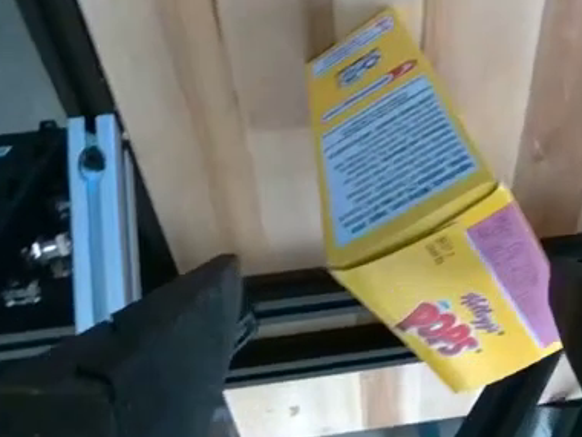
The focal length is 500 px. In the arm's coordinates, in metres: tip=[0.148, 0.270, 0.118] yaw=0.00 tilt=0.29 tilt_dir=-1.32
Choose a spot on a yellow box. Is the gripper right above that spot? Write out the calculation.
Yellow box: at (423, 226)
Where the gripper would land: (399, 273)
Error right in the picture ≈ 0.005 m
Error up in the picture ≈ 0.011 m
Picture right, in the arm's axes = (cos(yaw), sin(yaw)) = (cos(0.00), sin(0.00)) = (1.000, 0.000)
Picture up, in the arm's axes = (-sin(yaw), cos(yaw)) = (0.000, 1.000)
Move = error right · picture right + error up · picture up = 0.005 · (1.000, 0.000) + 0.011 · (0.000, 1.000) = (0.005, 0.011) m
Target = tip + move = (0.148, 0.270) + (0.005, 0.011) = (0.153, 0.281) m
Length of the move = √(0.005² + 0.011²) = 0.012 m
Lined up (within 0.02 m)? 0.012 < 0.02, so yes
